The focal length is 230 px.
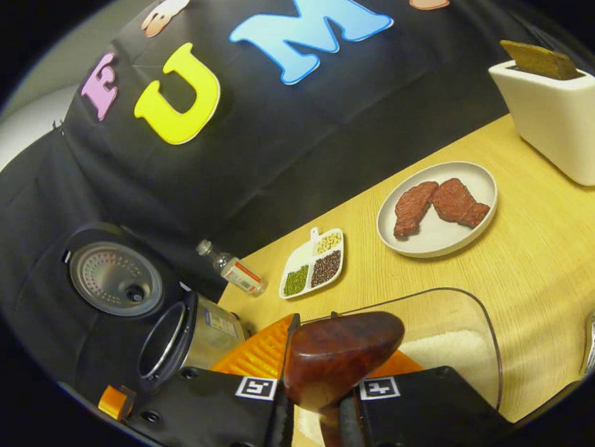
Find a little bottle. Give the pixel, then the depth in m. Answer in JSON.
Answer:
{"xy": [236, 273], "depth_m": 0.521}

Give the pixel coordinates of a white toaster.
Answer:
[560, 120]

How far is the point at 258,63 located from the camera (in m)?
0.435

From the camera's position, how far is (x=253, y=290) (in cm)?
54.2

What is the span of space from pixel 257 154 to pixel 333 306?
0.473 m

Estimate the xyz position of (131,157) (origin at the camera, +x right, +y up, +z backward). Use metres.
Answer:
(-0.628, 0.273, -0.649)

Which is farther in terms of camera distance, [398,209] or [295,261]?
[295,261]

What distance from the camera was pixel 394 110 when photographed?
453mm

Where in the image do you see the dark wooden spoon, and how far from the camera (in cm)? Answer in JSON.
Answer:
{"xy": [343, 355], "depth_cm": 5.2}

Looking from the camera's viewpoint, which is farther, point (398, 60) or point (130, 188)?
point (130, 188)

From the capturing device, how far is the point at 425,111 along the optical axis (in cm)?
43.3

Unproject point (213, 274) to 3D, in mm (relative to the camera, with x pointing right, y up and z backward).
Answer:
(-344, -232, -866)

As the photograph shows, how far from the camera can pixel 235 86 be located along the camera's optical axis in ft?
1.577

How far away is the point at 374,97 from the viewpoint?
0.445 meters

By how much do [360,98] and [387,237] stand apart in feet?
1.247

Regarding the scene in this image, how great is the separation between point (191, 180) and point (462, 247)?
2.396 feet

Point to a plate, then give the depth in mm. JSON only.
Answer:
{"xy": [428, 244], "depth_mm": 285}

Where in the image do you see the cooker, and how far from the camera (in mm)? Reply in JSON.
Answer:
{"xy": [190, 330], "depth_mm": 259}

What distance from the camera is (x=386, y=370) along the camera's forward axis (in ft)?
0.248

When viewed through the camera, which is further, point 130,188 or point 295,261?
point 130,188

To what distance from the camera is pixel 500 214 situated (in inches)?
8.63

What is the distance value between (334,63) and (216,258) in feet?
1.987
